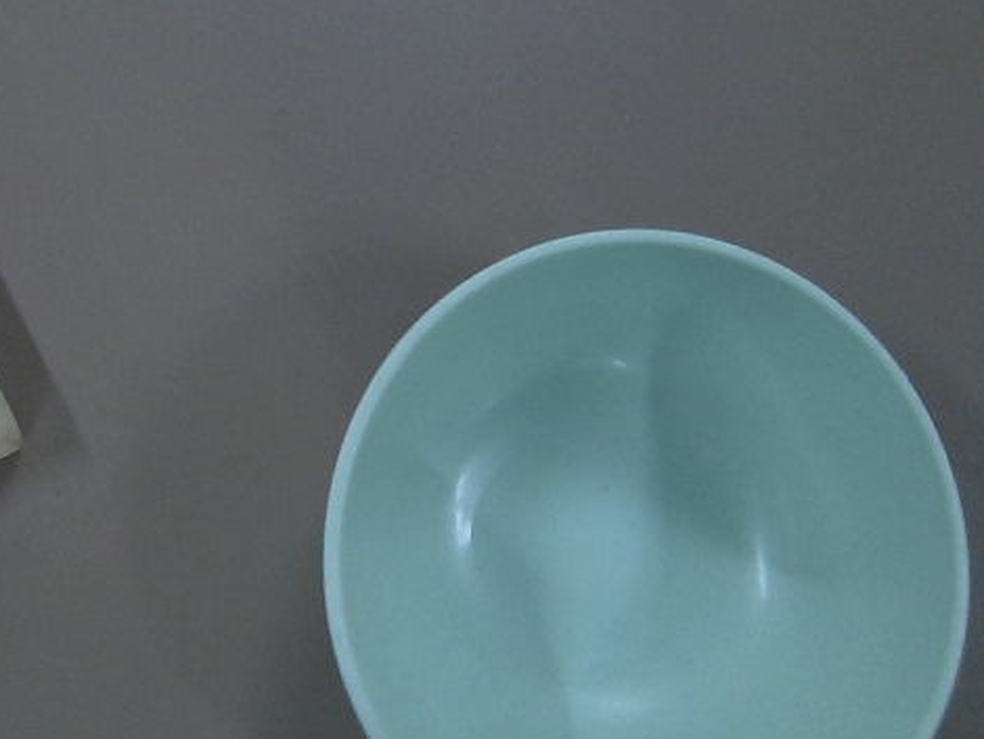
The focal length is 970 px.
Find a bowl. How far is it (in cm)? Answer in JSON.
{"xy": [647, 547], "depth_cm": 25.4}
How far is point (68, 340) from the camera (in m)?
0.252
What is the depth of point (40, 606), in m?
0.242
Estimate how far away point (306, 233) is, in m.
0.261
